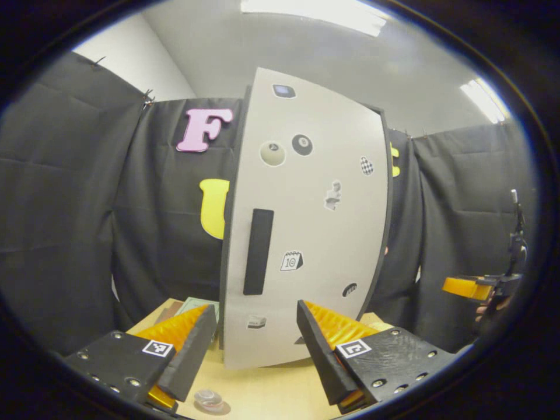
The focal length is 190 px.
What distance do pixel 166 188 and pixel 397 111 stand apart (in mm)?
1848

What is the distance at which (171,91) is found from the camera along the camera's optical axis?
3.703 feet

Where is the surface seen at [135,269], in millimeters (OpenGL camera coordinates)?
(-785, -376, -744)

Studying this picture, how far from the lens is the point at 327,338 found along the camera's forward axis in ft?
0.279

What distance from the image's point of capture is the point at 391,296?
88.7 centimetres

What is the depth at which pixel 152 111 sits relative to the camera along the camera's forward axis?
83.8cm

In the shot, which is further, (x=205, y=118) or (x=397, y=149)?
(x=397, y=149)

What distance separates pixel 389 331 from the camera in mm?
73

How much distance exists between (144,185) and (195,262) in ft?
1.777

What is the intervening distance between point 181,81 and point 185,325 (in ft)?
7.165

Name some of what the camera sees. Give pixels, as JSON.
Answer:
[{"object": "handle", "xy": [258, 251]}]

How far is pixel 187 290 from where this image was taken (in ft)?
2.651

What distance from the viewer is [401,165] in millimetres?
1021

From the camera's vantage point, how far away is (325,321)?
10.7 cm

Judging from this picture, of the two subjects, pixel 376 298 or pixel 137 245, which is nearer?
pixel 137 245

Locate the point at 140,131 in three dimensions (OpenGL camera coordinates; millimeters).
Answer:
(-818, 555, -797)

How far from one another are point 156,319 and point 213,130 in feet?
3.697

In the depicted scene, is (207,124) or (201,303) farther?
(207,124)
